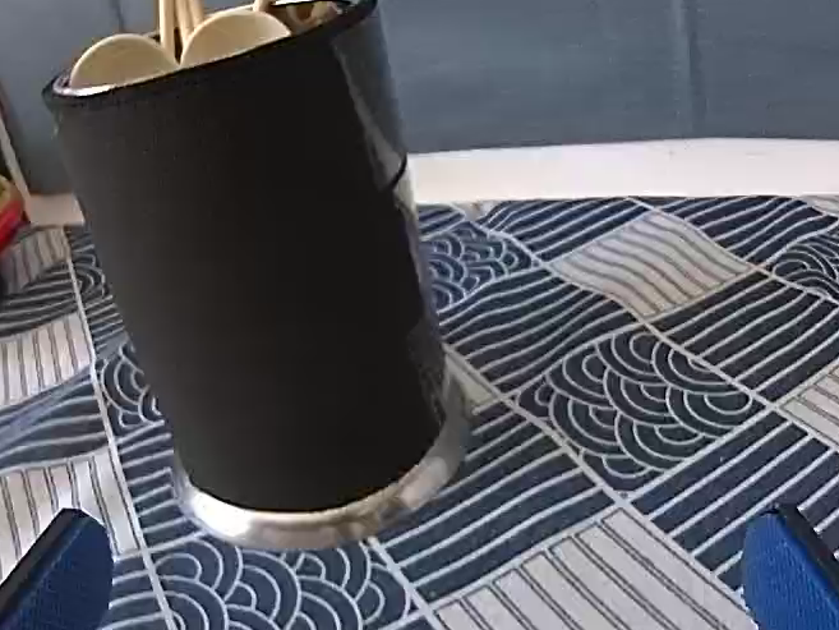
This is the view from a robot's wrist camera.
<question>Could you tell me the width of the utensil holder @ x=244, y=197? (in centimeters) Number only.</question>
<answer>9.6</answer>
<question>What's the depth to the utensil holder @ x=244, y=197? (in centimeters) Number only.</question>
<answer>20.1</answer>
